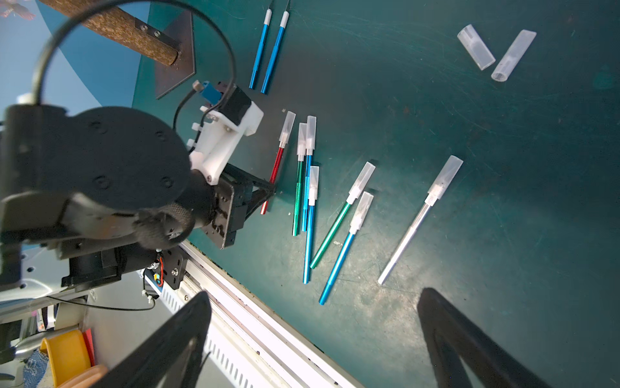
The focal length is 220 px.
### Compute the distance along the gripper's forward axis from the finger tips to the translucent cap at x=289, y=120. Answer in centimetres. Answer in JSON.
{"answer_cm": 25.0}

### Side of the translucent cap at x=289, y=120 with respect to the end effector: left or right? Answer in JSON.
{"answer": "left"}

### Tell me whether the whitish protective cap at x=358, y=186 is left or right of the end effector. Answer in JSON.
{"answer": "right"}

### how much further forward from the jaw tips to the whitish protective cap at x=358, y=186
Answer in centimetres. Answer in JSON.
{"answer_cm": 16.0}

